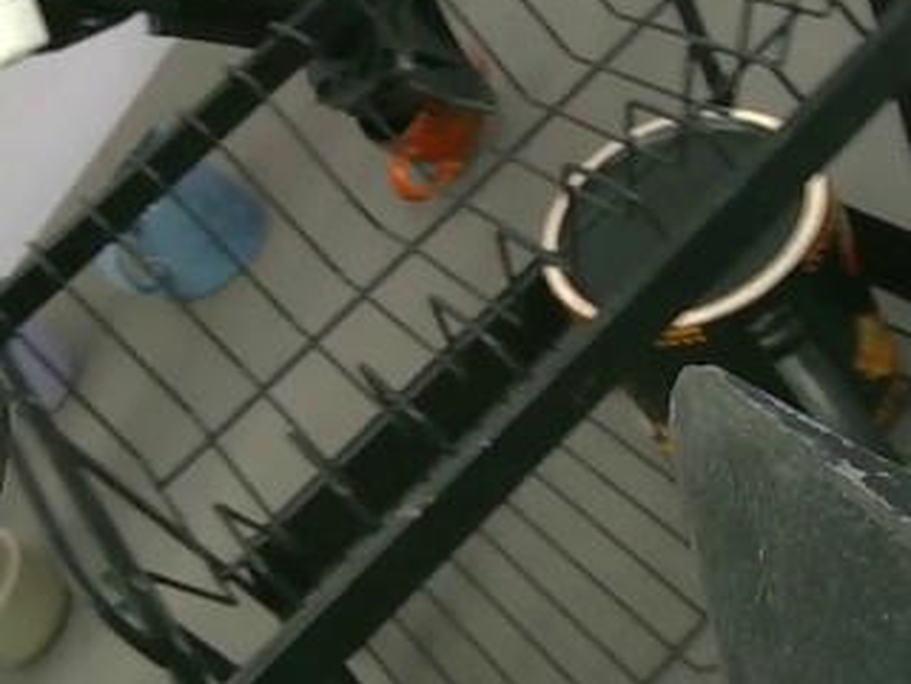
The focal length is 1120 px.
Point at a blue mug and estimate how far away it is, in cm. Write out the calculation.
Location: (197, 237)
Edge pixels: (136, 293), (246, 190)
Apparent size = √((246 − 136)² + (293 − 190)²) = 151 px
Actual size ≈ 10.2 cm
Distance = focal length × actual size / apparent size = 1120 × 10.2 / 151 = 75.7 cm
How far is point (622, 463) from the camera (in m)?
0.484
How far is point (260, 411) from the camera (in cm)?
65.0
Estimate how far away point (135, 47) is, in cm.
107.6
